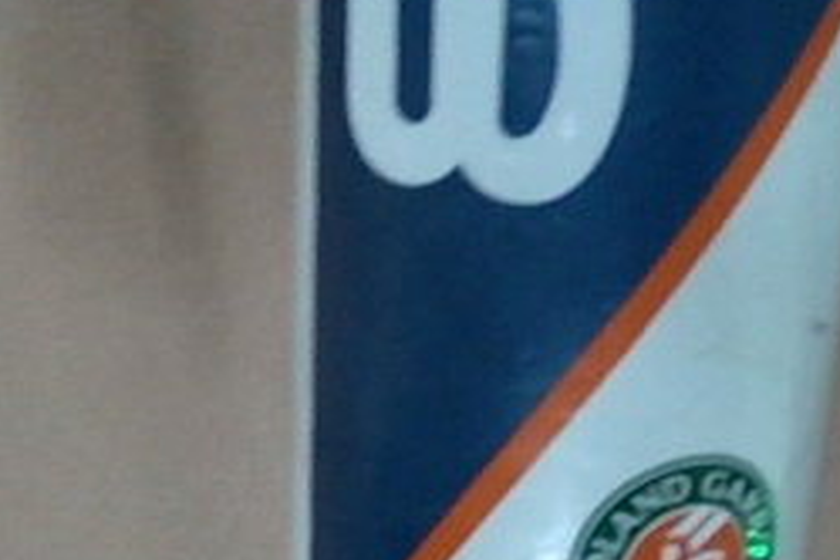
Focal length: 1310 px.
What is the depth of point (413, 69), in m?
0.140
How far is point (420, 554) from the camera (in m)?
0.155
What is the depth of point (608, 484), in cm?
14.8
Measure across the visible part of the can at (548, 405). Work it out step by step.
True size ≈ 6.5 cm
Endpoints: (302, 401), (824, 411)
Size in the image = √((824 - 302)² + (411 - 401)²) = 522 px
